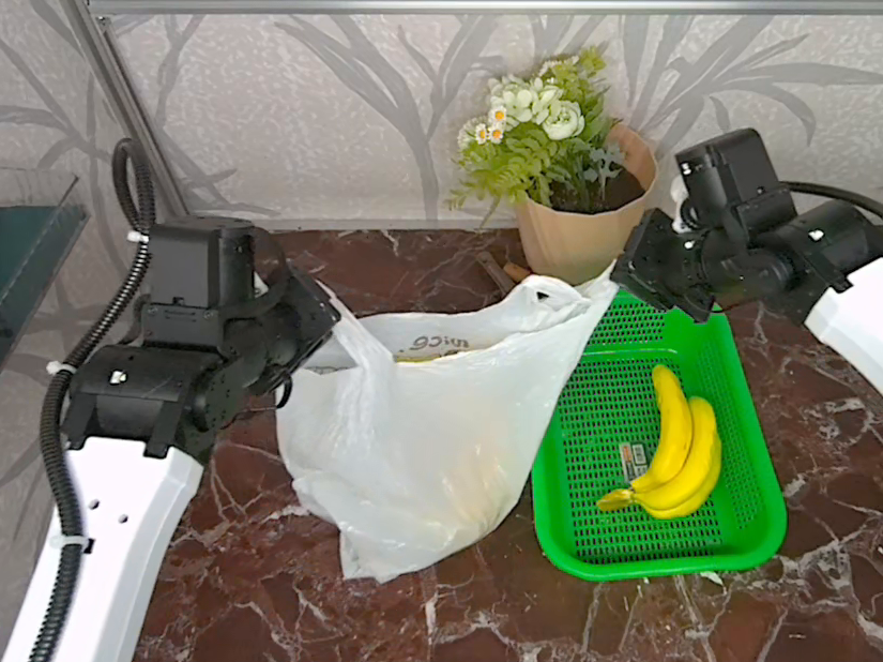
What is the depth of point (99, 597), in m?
0.409
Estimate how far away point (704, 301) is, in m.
0.723
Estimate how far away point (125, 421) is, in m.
0.451
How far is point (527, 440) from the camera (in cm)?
83.9
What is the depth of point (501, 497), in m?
0.855
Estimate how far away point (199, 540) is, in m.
0.913
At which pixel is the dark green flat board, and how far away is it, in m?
(2, 254), 0.778 m
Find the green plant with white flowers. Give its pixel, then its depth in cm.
(546, 133), 92.6 cm
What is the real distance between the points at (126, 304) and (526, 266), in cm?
70.1
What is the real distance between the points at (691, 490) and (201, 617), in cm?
55.4
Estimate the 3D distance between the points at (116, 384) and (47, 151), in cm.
61.8
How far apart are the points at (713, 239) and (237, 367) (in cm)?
37.5
